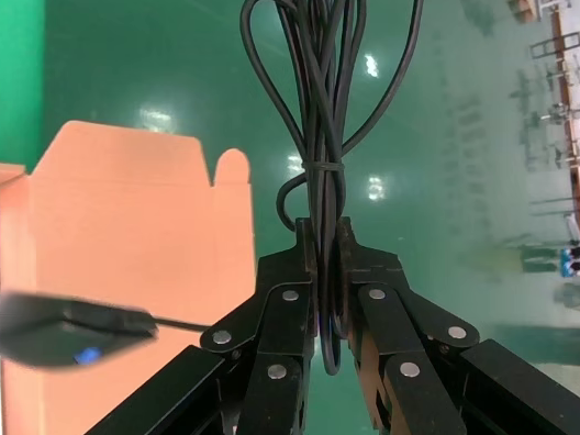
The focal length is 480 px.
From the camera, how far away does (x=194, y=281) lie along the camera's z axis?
0.471 m

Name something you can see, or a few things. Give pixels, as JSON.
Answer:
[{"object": "mouse", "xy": [62, 331]}]

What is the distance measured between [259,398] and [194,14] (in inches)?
23.50

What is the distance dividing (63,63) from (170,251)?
20.6 cm

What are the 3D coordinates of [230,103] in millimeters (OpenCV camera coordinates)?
(-77, -146, 621)

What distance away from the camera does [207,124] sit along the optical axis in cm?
58.7

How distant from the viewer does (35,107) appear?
0.432 m

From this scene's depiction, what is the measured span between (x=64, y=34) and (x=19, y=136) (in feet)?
0.382

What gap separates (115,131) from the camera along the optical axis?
429mm

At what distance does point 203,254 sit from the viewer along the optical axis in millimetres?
484

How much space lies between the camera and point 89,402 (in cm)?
38.2

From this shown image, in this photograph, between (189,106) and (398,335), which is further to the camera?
(189,106)

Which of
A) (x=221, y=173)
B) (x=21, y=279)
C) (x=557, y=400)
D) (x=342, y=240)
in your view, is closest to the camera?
(x=557, y=400)

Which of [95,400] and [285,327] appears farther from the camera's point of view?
[95,400]

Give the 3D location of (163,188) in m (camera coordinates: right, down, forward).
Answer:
(-0.121, -0.027, 0.458)

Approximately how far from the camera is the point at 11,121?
415 mm

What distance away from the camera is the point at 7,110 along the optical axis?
41.3 cm

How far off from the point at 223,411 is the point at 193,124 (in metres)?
0.510
